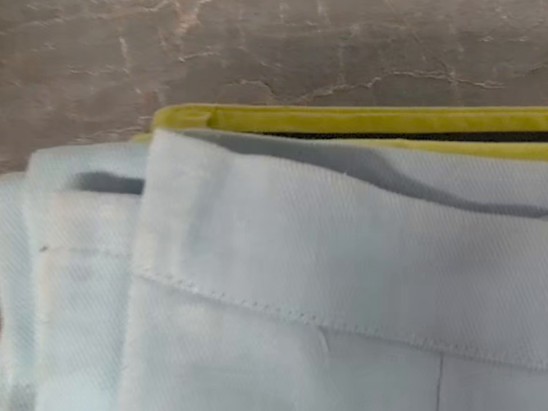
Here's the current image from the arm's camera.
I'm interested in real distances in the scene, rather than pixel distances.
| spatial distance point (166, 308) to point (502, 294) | 9.4 cm |
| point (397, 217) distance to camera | 15.5 cm |
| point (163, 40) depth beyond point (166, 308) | 20.6 cm |
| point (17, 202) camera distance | 18.7 cm |
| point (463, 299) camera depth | 15.1 cm |
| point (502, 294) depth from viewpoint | 15.0 cm |
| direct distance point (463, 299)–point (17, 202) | 13.9 cm |
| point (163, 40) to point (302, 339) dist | 25.5 cm |
